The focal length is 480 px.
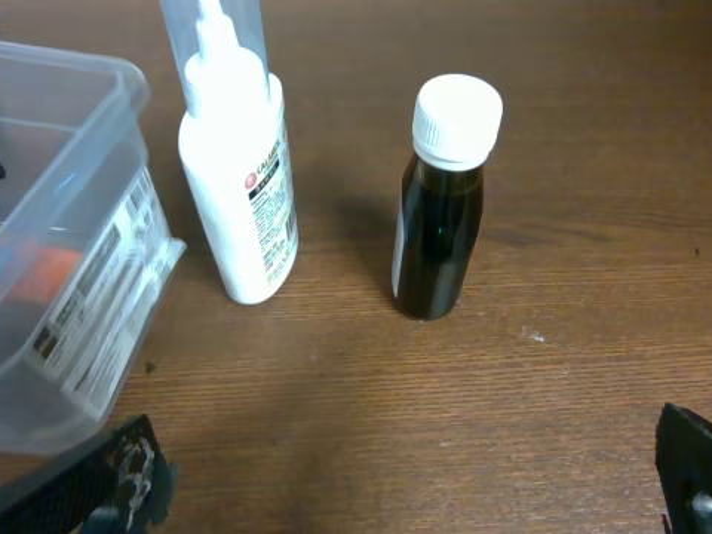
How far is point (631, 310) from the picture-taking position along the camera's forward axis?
0.795 ft

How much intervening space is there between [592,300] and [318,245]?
0.492ft

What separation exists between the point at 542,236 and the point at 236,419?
0.623 ft

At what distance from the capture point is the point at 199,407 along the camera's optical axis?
0.697ft

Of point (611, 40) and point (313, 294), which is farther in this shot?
point (611, 40)

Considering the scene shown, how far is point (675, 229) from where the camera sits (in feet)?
0.908

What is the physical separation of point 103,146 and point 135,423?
128mm

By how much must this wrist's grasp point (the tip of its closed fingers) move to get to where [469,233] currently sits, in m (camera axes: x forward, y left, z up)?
(0.099, -0.040, 0.048)

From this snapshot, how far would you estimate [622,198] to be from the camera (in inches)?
11.53

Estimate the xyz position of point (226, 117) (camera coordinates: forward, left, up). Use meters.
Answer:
(0.168, 0.044, 0.051)

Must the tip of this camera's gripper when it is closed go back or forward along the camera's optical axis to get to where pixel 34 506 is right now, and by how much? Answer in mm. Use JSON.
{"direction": "back", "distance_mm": 29}

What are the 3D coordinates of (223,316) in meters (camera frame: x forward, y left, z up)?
(0.239, 0.064, -0.024)

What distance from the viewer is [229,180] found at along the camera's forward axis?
0.580 ft

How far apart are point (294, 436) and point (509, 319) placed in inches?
4.64

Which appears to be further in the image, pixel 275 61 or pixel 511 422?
pixel 275 61

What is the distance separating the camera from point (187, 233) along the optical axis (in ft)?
0.891

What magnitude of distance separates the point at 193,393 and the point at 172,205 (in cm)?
11.9

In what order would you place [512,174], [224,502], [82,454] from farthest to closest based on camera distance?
[512,174]
[224,502]
[82,454]

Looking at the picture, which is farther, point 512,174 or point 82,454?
point 512,174

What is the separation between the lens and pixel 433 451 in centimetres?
20.0

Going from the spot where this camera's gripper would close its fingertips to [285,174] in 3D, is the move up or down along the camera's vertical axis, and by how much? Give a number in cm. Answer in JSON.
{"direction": "up", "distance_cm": 7.3}

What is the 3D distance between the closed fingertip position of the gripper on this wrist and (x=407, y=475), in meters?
0.113

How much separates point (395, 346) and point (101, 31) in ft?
1.190

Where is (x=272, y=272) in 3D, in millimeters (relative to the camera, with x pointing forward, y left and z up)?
(230, 39, -2)

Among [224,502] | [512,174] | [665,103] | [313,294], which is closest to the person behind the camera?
[224,502]

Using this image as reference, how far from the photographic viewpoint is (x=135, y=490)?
87mm

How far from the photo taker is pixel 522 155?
31.6cm
